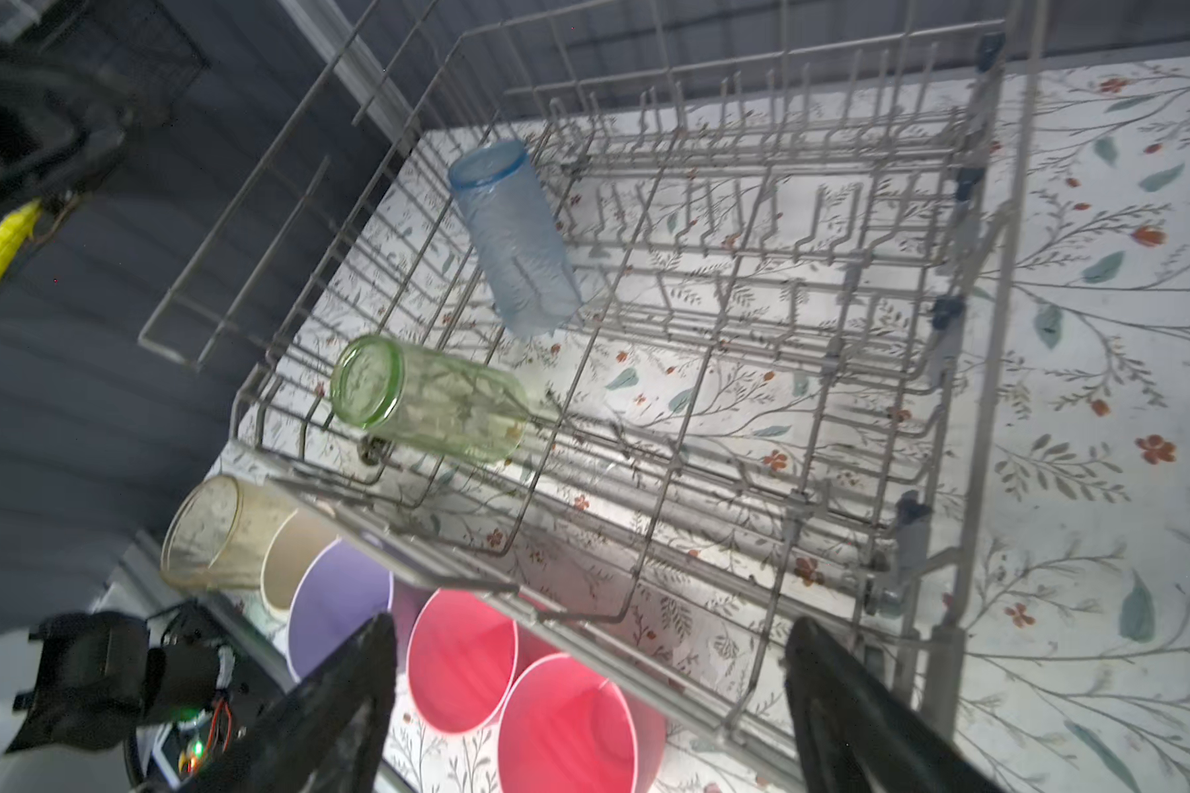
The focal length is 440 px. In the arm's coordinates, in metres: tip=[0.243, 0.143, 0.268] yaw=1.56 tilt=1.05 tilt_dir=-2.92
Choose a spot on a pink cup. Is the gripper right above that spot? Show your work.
Pink cup: pixel (581, 739)
Where the gripper would land: (731, 659)
Error right in the picture ~ -0.104 m
Error up in the picture ~ -0.042 m
Picture right, in the arm's axes = (cos(yaw), sin(yaw)) = (cos(1.56), sin(1.56)) = (0.011, 1.000)
Picture up, in the arm's axes = (-sin(yaw), cos(yaw)) = (-1.000, 0.011)
Move = error right * picture right + error up * picture up = -0.104 * (0.011, 1.000) + (-0.042) * (-1.000, 0.011) = (0.041, -0.104) m
New position = tip + move = (0.243, 0.143) + (0.041, -0.104) = (0.284, 0.039) m
Distance to move = sqrt(0.041**2 + (-0.104)**2) = 0.112 m
Lined up (within 0.02 m)? 0.112 >= 0.02, so no
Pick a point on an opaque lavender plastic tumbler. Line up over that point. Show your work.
Opaque lavender plastic tumbler: pixel (347, 587)
Where the gripper would land: (731, 659)
Error right in the picture ~ -0.256 m
Error up in the picture ~ 0.045 m
Picture right, in the arm's axes = (cos(yaw), sin(yaw)) = (cos(1.56), sin(1.56)) = (0.011, 1.000)
Picture up, in the arm's axes = (-sin(yaw), cos(yaw)) = (-1.000, 0.011)
Move = error right * picture right + error up * picture up = -0.256 * (0.011, 1.000) + 0.045 * (-1.000, 0.011) = (-0.048, -0.256) m
New position = tip + move = (0.243, 0.143) + (-0.048, -0.256) = (0.195, -0.113) m
Distance to move = sqrt((-0.048)**2 + (-0.256)**2) = 0.260 m
Lined up to begin with (within 0.02 m)? 0.260 >= 0.02, so no
